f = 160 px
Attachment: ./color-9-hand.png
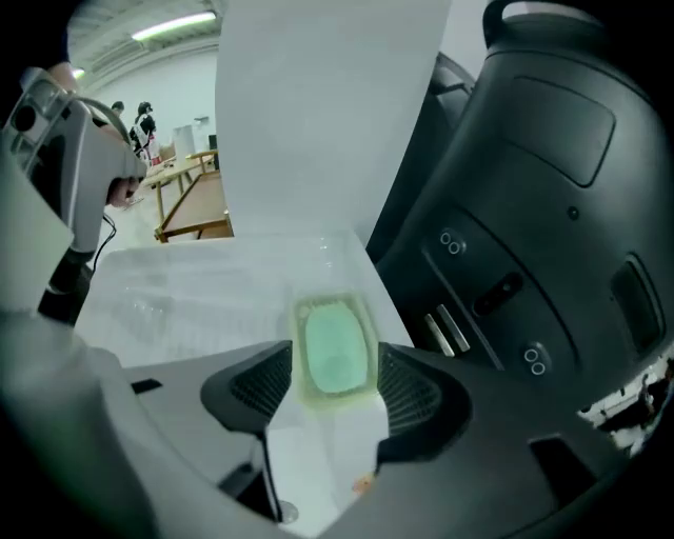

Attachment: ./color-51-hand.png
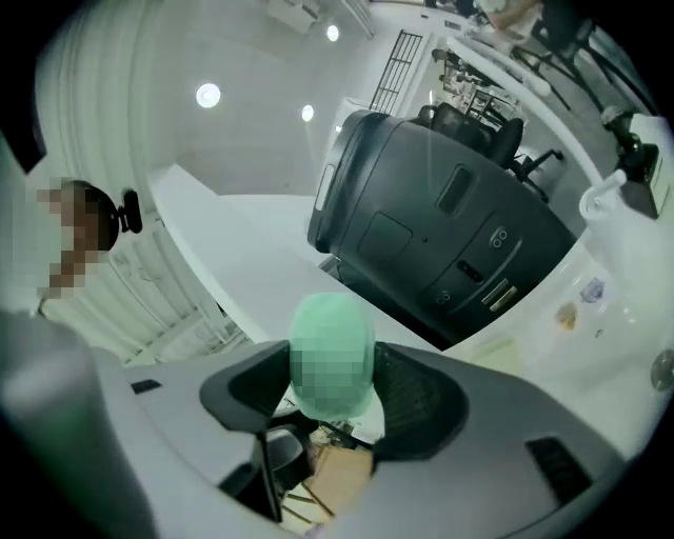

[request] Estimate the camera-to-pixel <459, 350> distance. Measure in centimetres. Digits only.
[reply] 29.2
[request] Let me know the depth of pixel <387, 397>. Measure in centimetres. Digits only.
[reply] 7.4
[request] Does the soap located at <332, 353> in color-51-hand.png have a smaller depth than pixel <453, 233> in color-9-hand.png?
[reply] Yes.
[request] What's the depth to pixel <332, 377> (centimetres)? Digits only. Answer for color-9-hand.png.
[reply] 13.5
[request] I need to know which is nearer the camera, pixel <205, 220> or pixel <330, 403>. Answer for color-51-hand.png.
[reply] pixel <330, 403>
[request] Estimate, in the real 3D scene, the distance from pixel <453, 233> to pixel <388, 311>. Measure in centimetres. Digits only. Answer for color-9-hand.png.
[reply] 19.2
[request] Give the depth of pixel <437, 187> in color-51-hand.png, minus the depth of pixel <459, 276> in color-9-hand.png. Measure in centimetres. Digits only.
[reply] 9.2
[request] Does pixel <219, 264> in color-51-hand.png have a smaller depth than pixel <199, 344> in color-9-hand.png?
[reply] No.
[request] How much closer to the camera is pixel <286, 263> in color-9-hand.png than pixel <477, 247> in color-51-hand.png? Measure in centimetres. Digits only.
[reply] 10.9
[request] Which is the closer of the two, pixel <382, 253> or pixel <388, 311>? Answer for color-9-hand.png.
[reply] pixel <388, 311>
